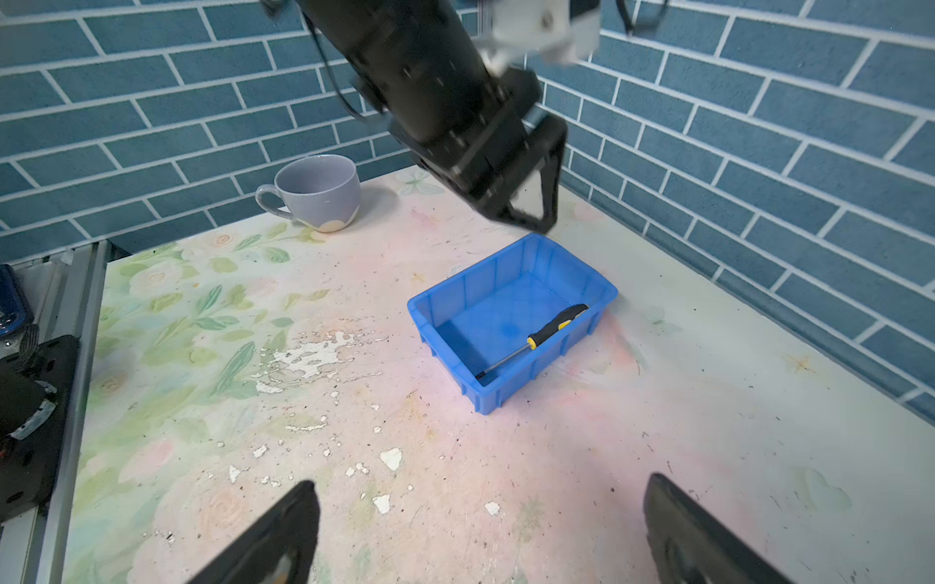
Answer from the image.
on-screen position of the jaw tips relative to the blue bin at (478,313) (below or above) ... below
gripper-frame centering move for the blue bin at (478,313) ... right by 0.7 centimetres, then down by 11.6 centimetres
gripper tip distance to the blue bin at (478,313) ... 33.0 centimetres
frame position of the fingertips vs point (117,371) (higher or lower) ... lower
